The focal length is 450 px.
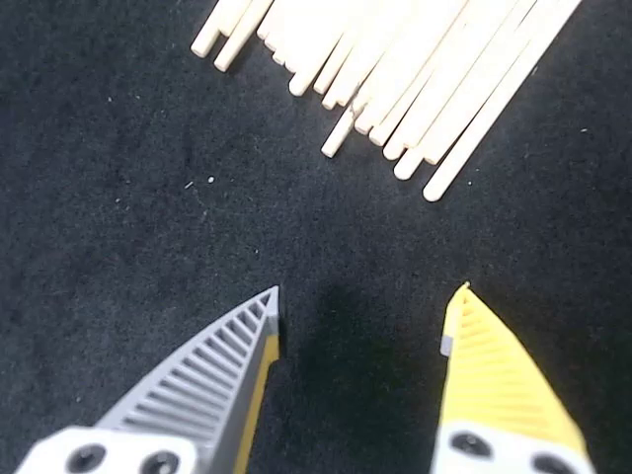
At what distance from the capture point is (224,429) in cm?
8.2

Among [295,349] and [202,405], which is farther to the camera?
[295,349]

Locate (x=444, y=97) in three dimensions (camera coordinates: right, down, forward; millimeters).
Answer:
(45, -43, 145)

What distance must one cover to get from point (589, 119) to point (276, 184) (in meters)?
0.10

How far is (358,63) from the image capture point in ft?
0.49

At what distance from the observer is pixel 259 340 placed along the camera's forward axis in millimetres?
107

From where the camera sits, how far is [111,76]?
6.51 inches

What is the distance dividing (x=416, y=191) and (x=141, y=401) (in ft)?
0.33

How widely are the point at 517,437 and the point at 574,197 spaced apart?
3.67 inches

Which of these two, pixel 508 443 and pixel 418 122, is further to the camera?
pixel 418 122

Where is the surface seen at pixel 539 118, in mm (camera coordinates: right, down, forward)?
(76, -36, 146)

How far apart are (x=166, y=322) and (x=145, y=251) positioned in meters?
0.03

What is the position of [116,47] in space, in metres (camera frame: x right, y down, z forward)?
(-0.070, -0.068, 0.167)

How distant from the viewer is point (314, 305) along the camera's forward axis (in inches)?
5.68

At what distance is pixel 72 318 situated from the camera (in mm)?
152

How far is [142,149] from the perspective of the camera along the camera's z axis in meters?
0.16

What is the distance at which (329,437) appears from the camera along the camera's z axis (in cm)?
13.8

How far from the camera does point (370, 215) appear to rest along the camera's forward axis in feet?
0.48

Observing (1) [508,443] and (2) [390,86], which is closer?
(1) [508,443]

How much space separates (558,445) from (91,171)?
0.513 feet

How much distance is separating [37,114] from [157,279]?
0.259ft
